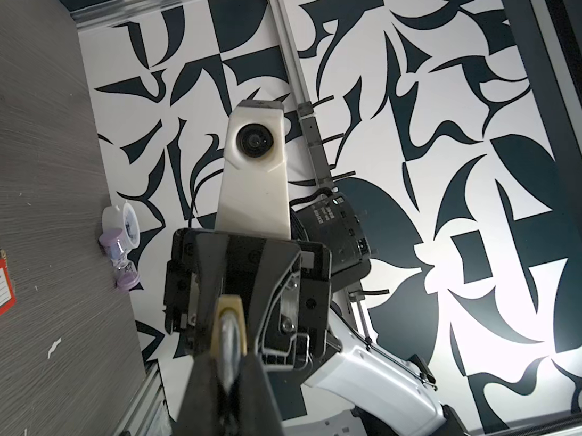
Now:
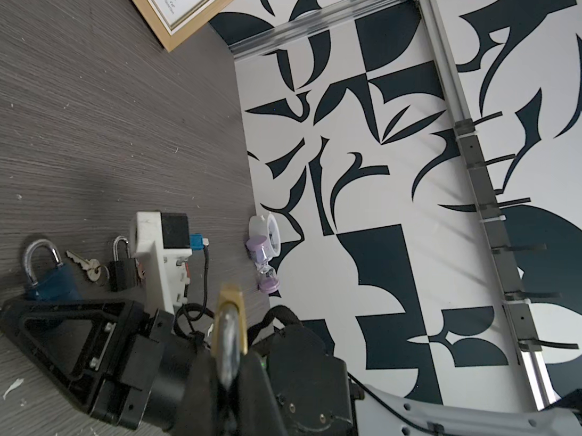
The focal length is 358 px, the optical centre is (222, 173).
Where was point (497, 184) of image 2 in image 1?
[331, 160]
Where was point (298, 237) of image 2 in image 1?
[159, 224]
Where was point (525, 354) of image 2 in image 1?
[354, 304]
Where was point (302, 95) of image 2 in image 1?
[157, 74]
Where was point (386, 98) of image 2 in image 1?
[239, 80]
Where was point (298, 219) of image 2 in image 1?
[158, 205]
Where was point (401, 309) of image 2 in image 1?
hidden
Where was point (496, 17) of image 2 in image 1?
[327, 10]
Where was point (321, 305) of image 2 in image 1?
hidden
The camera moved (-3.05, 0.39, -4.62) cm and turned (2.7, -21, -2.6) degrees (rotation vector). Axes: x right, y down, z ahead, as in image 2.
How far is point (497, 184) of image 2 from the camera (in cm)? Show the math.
In image 1: (331, 160)
Lens distortion: small
Without the rotation = (331, 160) rotated by (-2.7, 21, 2.6) degrees = (501, 186)
Shift in x = 501 - 497 = 4 px, too small to triangulate
Depth ≈ 68.7 cm
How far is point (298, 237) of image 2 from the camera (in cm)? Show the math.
In image 1: (159, 224)
Lens distortion: small
Without the rotation = (159, 224) rotated by (-2.7, 21, 2.6) degrees = (289, 242)
Shift in x = 289 - 298 = -9 px, too small to triangulate
Depth ≈ 82.9 cm
